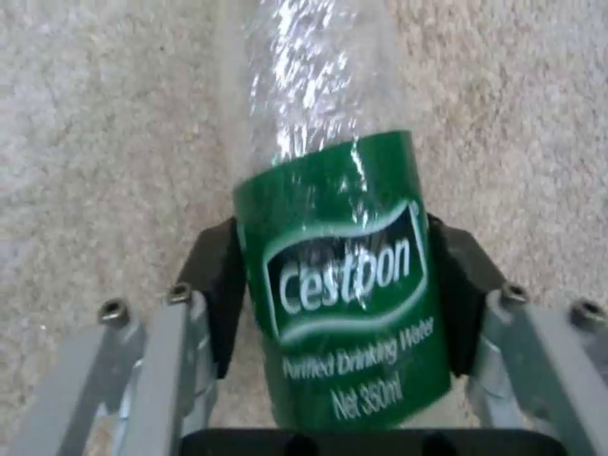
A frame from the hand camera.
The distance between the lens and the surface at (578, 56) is 0.151m.
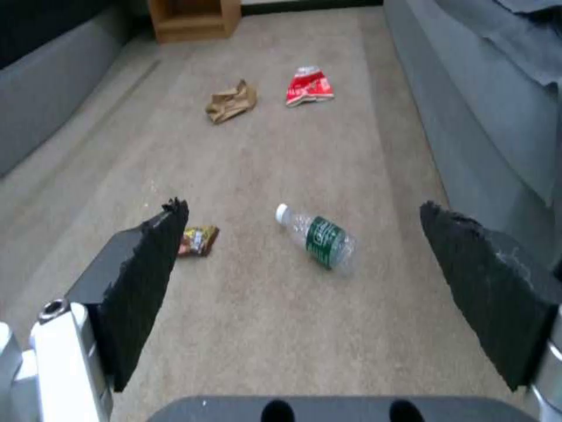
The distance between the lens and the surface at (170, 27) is 1.492m.
